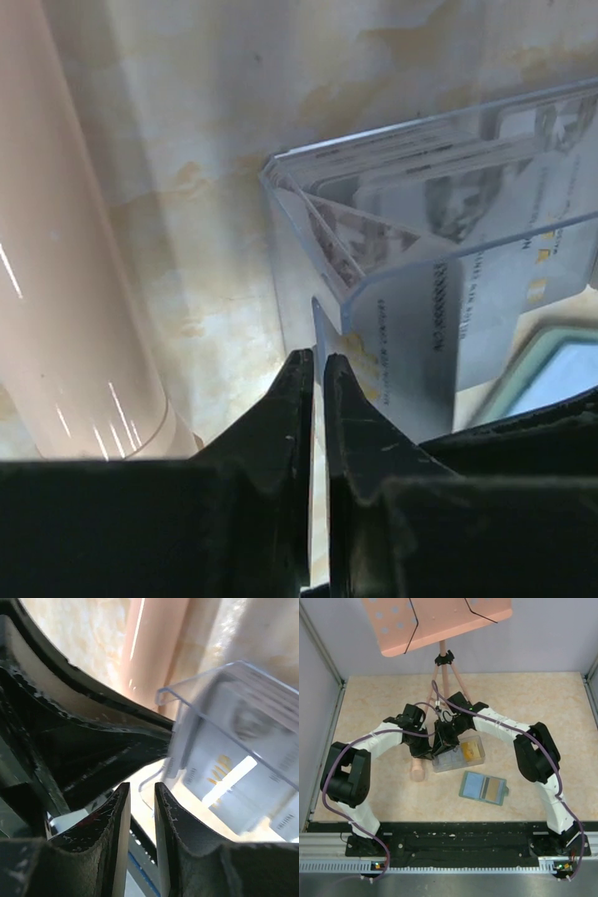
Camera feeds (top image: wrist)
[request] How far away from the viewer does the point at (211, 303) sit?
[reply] 17.0 cm
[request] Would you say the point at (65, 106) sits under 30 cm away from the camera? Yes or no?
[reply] yes
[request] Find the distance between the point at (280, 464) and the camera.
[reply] 7.5 cm
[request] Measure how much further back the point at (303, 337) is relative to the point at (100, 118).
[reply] 5.3 cm
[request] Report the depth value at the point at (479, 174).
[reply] 14.2 cm
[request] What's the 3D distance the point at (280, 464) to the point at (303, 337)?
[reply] 10.6 cm
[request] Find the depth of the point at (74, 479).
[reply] 3.4 cm
